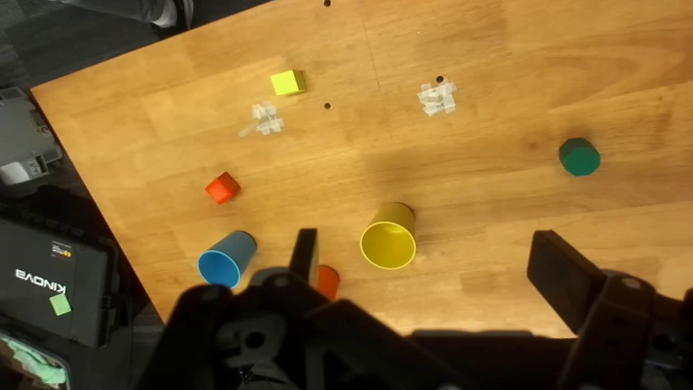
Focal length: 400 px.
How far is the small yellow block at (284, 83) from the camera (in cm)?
55.0
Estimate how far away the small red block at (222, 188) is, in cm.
65.7
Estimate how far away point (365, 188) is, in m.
0.61
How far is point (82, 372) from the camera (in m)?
1.74
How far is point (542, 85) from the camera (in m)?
0.49
